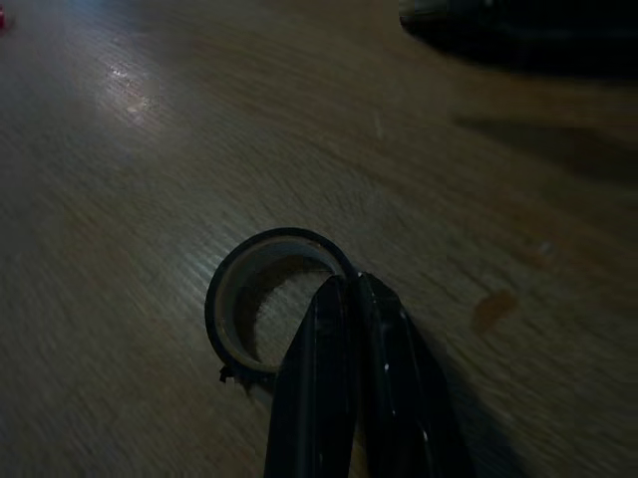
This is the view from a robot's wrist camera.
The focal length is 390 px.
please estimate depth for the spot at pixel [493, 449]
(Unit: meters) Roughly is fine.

0.08 m

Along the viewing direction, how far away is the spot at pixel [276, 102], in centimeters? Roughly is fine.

16 cm

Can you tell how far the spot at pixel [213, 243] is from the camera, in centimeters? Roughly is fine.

13 cm

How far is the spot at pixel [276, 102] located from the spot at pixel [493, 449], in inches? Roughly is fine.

6 in

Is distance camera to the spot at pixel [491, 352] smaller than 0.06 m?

no

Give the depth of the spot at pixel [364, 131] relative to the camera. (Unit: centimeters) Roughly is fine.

15 cm

